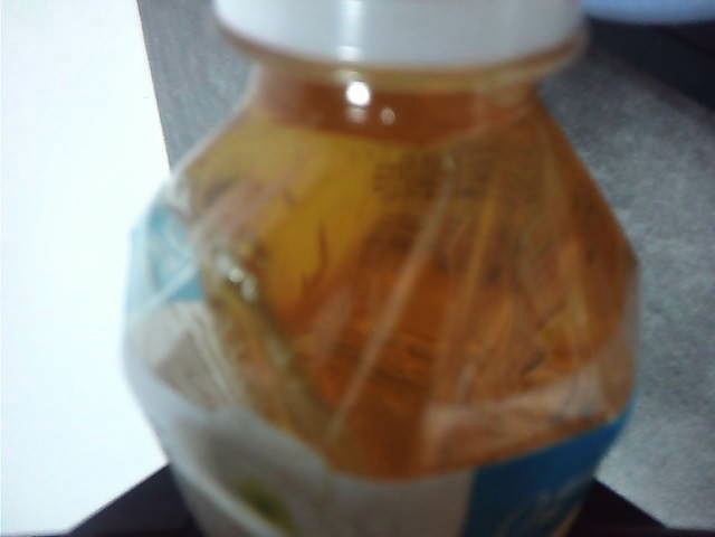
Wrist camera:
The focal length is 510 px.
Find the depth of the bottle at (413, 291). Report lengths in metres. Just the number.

0.21

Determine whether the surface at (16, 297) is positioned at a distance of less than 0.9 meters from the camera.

yes

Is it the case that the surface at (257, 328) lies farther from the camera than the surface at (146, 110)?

no

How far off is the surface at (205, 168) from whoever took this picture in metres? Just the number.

0.28

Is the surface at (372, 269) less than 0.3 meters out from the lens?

yes

